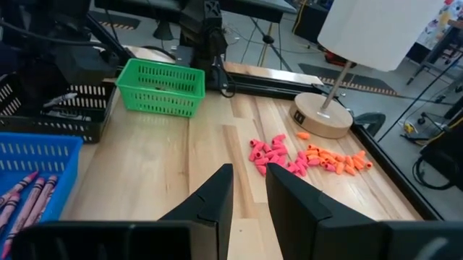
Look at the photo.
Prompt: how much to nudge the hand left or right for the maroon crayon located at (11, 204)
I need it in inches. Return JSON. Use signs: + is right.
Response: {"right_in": -9.8}

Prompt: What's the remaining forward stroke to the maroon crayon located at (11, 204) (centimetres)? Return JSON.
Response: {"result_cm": 11.3}

